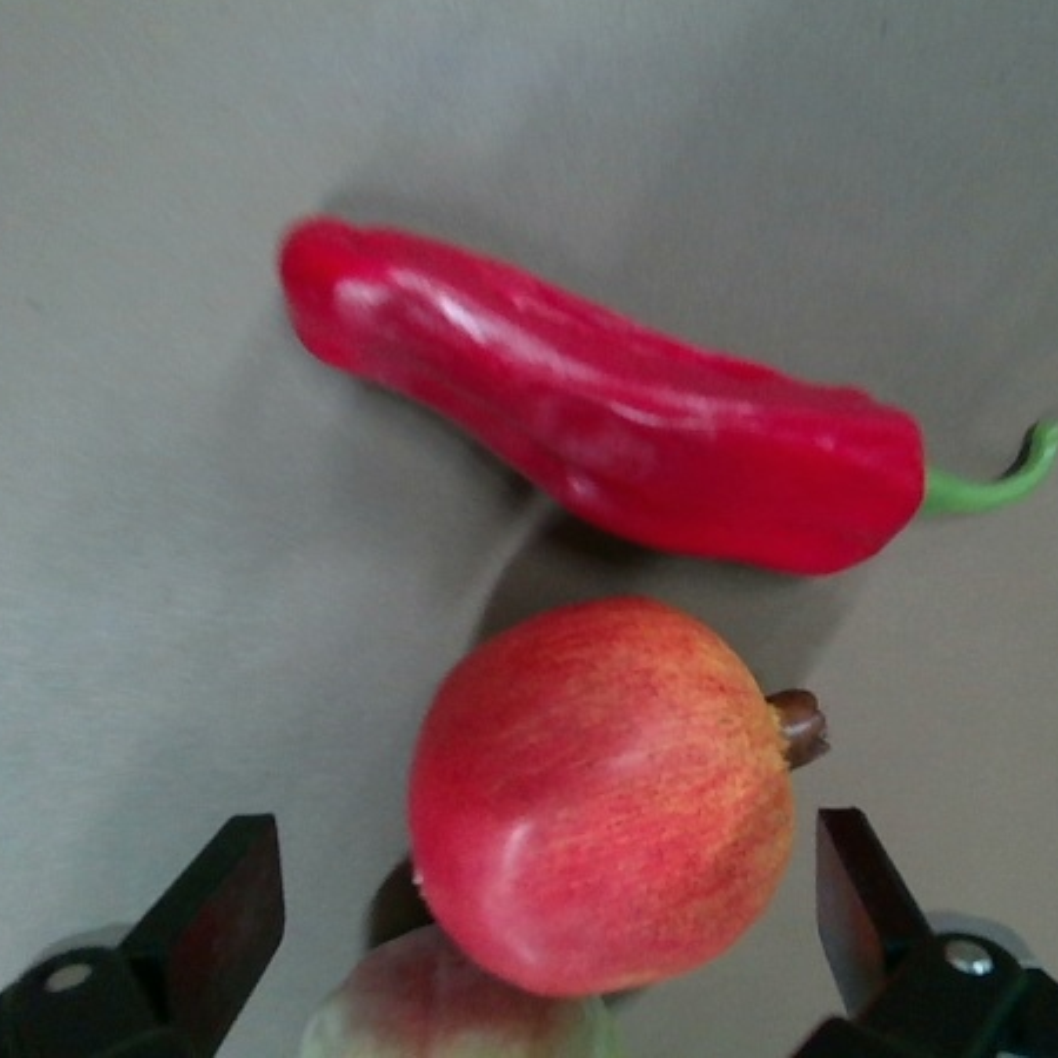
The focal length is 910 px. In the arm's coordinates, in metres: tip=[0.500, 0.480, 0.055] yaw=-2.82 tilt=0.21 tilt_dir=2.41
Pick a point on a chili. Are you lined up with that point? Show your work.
Chili: at (598, 417)
Spot straight below the gripper: (550, 828)
Offset right in the picture ≈ 0.012 m
Offset up in the picture ≈ 0.072 m
Picture right, in the arm's axes = (cos(yaw), sin(yaw)) = (cos(-2.82), sin(-2.82)) = (-0.949, -0.316)
Picture up, in the arm's axes = (-sin(yaw), cos(yaw)) = (0.316, -0.949)
Move = offset right * picture right + offset up * picture up = 0.012 * (-0.949, -0.316) + 0.072 * (0.316, -0.949) = (0.011, -0.072) m
New position = tip + move = (0.500, 0.480) + (0.011, -0.072) = (0.511, 0.408) m
Length of the move = sqrt(0.011^2 + (-0.072)^2) = 0.073 m
Lined up (within 0.02 m)? 0.073 >= 0.02, so no
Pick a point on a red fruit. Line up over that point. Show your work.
Red fruit: at (598, 795)
Spot straight below the gripper: (550, 828)
Offset right in the picture ≈ 0.009 m
Offset up in the picture ≈ 0.010 m
Picture right, in the arm's axes = (cos(yaw), sin(yaw)) = (cos(-2.82), sin(-2.82)) = (-0.949, -0.316)
Picture up, in the arm's axes = (-sin(yaw), cos(yaw)) = (0.316, -0.949)
Move = offset right * picture right + offset up * picture up = 0.009 * (-0.949, -0.316) + 0.010 * (0.316, -0.949) = (-0.005, -0.012) m
New position = tip + move = (0.500, 0.480) + (-0.005, -0.012) = (0.495, 0.468) m
Length of the move = sqrt((-0.005)^2 + (-0.012)^2) = 0.013 m
Lined up before the move (within 0.02 m)? 0.013 < 0.02, so yes
